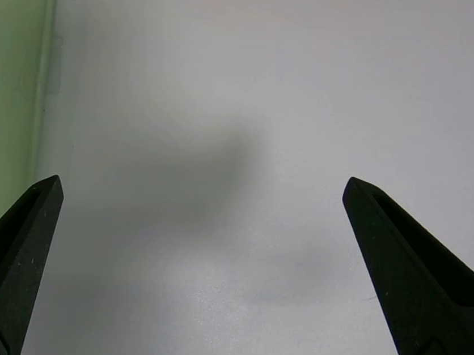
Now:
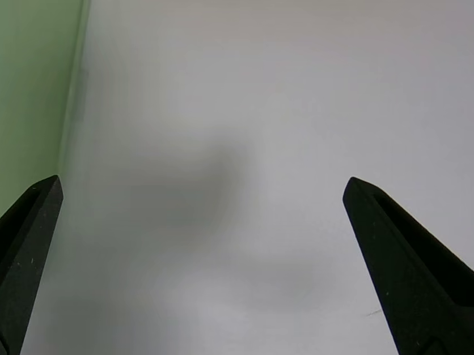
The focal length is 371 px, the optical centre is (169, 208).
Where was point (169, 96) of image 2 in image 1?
[155, 64]
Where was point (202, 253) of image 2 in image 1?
[193, 237]
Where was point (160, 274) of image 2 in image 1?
[148, 260]
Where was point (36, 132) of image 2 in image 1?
[6, 107]
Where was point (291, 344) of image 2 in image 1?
[287, 330]
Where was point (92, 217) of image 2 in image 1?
[73, 201]
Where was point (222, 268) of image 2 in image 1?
[215, 253]
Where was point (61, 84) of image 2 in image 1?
[33, 52]
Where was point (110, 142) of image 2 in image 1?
[91, 117]
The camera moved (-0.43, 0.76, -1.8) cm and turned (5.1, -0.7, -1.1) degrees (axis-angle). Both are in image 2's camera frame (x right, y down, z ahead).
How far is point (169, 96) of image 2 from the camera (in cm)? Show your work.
Same point in image 1: (155, 64)
Lens distortion: small
With the camera's turn undone = (155, 64) rotated by (-5.1, 0.7, 1.1) degrees = (162, 101)
Shift in x = 162 - 169 = -7 px, too small to triangulate
Estimated depth ≈ 23.3 cm
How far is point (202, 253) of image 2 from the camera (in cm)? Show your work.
Same point in image 1: (193, 237)
Lens distortion: small
With the camera's turn undone = (193, 237) rotated by (-5.1, 0.7, 1.1) degrees = (197, 271)
Shift in y = 271 - 253 = 18 px
Pixels from centre = 271 - 208 = 63 px
Depth = (focal length · move down - pixels from centre · move ahead) / shift = (371 · 0.76 - 63 · (-1.8)) / 18 = (281.96 - (-113.4)) / 18 = 395.36 / 18 = 22.0 cm
